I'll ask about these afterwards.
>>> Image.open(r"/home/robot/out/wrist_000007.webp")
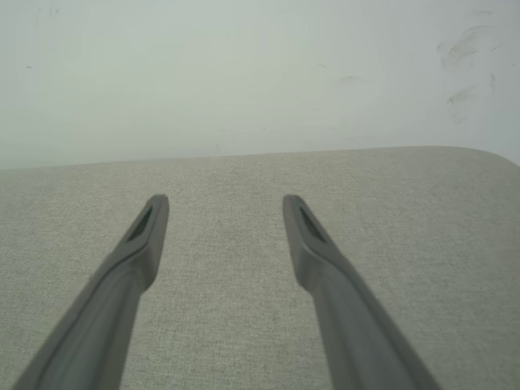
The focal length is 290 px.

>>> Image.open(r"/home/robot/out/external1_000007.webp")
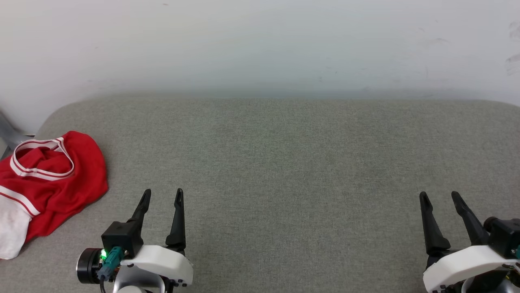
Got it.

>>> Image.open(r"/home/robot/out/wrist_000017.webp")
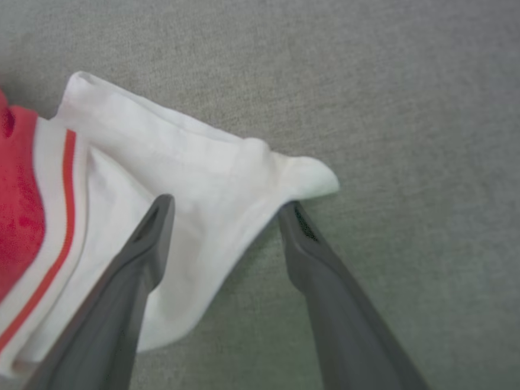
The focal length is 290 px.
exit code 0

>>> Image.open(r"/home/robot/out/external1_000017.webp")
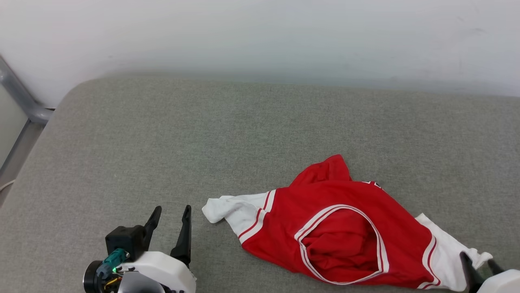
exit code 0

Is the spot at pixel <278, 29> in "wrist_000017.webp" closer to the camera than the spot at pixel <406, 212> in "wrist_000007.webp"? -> yes
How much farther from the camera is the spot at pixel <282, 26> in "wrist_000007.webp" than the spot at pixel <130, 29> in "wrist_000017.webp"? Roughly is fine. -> 35 centimeters
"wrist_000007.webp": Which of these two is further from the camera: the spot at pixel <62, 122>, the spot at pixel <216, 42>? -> the spot at pixel <62, 122>
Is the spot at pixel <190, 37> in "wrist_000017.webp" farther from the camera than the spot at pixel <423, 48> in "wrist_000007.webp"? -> no
